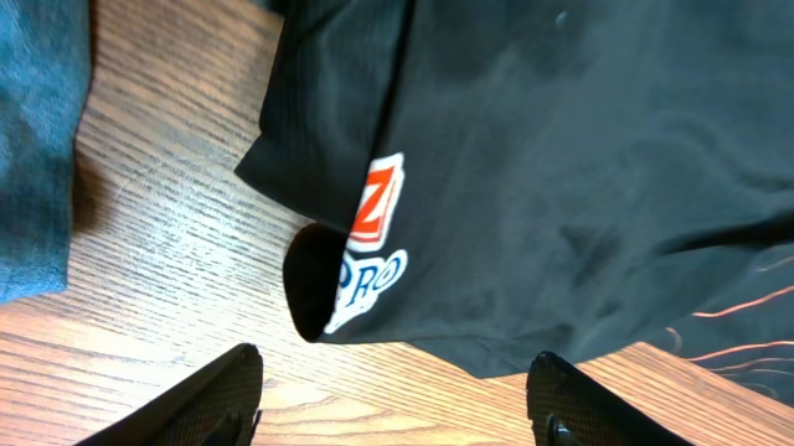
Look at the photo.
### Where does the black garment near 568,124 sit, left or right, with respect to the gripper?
right

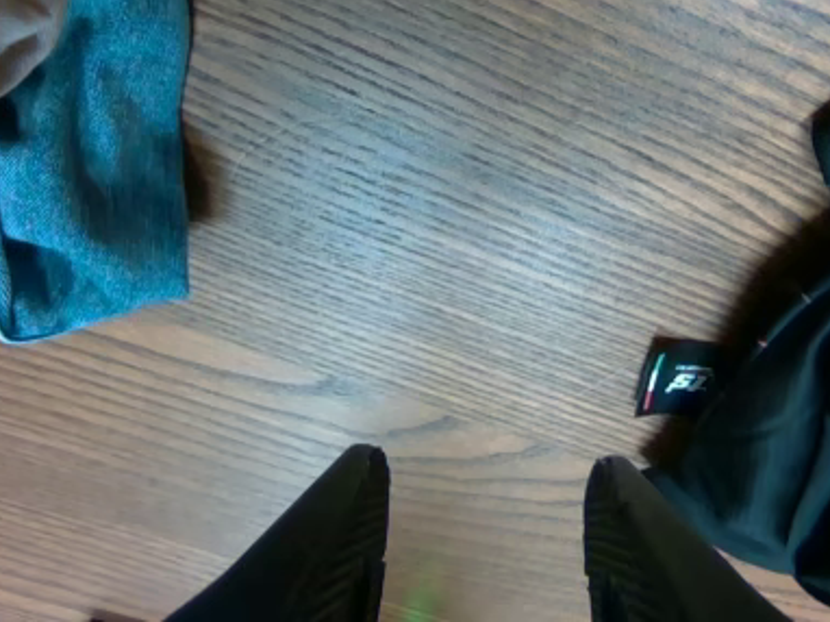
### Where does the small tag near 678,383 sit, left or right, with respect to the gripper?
right

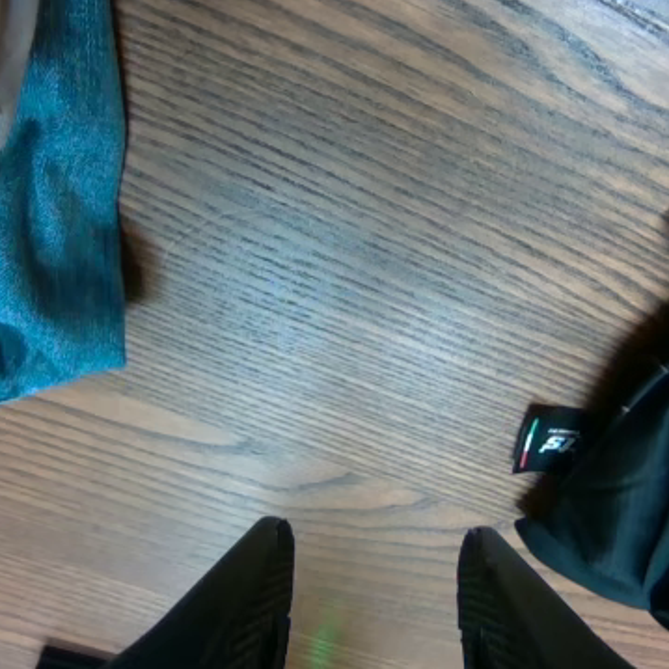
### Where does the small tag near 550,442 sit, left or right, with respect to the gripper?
right

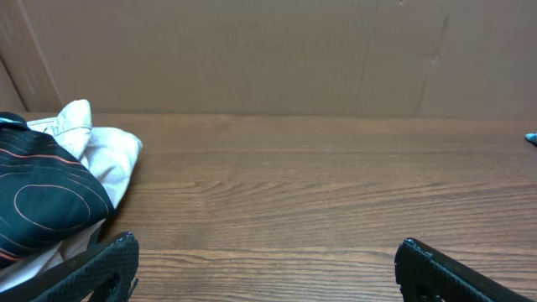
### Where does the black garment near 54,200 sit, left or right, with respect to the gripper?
left

